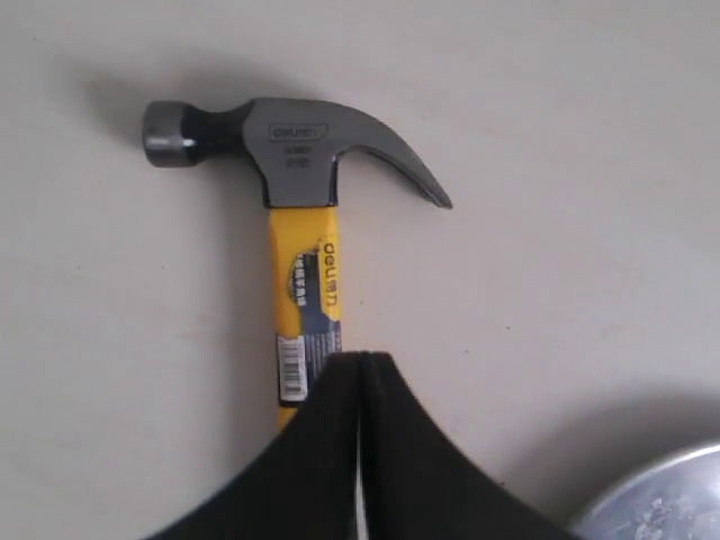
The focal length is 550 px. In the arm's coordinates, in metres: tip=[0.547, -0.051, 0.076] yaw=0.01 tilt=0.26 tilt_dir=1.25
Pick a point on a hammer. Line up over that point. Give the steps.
Hammer: at (295, 214)
Going straight down, the gripper lands at: (343, 308)
Offset right in the picture ≈ -0.017 m
Offset up in the picture ≈ 0.033 m
Picture right, in the arm's axes = (cos(yaw), sin(yaw)) = (cos(0.01), sin(0.01)) = (1.000, 0.010)
Picture up, in the arm's axes = (-sin(yaw), cos(yaw)) = (-0.010, 1.000)
Move = offset right × picture right + offset up × picture up = -0.017 × (1.000, 0.010) + 0.033 × (-0.010, 1.000) = (-0.017, 0.033) m
Target = tip + move = (0.547, -0.051) + (-0.017, 0.033) = (0.530, -0.018) m
Distance to move = √((-0.017)² + 0.033²) = 0.037 m
Lined up before the move (within 0.02 m)? 0.037 ≥ 0.02, so no
